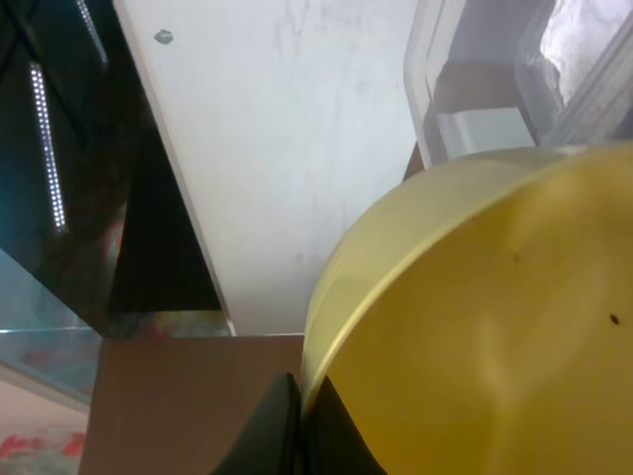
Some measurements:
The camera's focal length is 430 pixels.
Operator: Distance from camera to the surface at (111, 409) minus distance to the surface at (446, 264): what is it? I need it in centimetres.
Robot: 70.2 cm
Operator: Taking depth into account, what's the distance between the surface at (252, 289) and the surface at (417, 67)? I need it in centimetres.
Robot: 82.0 cm
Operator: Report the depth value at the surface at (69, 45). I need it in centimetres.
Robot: 48.1 cm
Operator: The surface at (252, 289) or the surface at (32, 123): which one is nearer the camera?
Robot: the surface at (32, 123)
